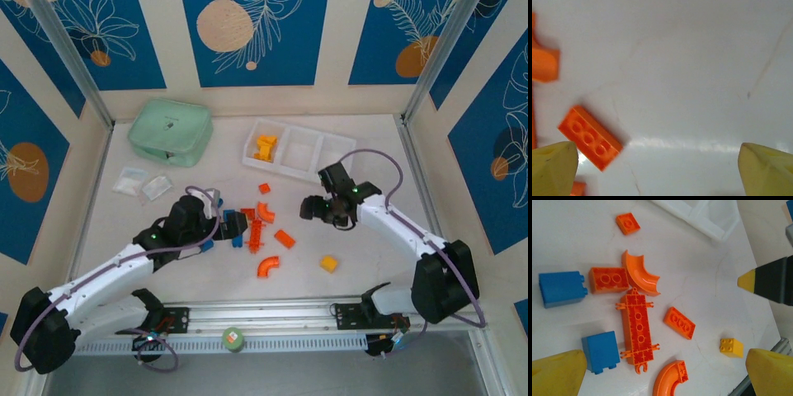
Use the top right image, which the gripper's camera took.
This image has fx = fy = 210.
- approach-axis distance from fingertips to the orange brick located at (590, 137): 8 centimeters
- the orange brick located at (590, 137) lateral offset from the fingertips: left by 7 centimeters
